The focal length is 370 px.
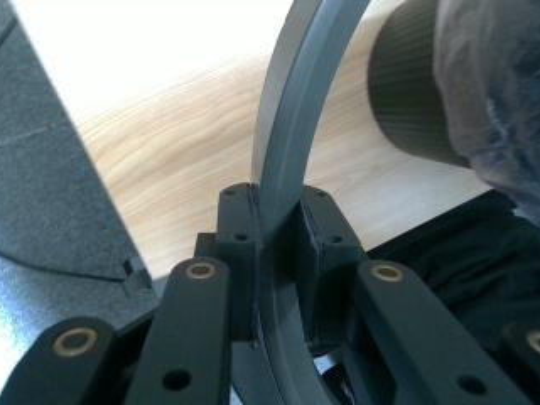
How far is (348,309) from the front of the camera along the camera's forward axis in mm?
80

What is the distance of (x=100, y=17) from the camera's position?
1.107ft

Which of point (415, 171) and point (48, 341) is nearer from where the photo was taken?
point (48, 341)

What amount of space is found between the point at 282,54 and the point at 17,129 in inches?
40.25

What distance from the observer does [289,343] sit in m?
0.102

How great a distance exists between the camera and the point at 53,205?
3.062 feet

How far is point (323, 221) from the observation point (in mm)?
87

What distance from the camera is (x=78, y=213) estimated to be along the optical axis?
0.957m

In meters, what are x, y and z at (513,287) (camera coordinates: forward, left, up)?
(0.491, -0.309, -0.109)

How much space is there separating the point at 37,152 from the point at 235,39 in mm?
766

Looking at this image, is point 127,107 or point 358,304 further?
point 127,107

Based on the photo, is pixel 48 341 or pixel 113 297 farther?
pixel 113 297

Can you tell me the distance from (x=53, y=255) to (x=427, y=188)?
0.943 metres

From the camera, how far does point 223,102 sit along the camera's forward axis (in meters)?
0.390

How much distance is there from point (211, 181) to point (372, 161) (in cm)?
19.7

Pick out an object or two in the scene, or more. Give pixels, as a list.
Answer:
- ring (296, 110)

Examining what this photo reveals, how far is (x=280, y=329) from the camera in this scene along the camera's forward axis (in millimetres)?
100

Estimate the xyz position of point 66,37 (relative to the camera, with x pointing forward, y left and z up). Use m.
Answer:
(0.332, 0.194, 0.157)
